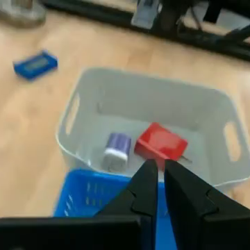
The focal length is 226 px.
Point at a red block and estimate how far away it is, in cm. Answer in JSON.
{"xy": [160, 144], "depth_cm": 28.4}
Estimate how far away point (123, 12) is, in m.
0.560
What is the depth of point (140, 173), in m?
0.088
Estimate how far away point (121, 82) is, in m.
0.295
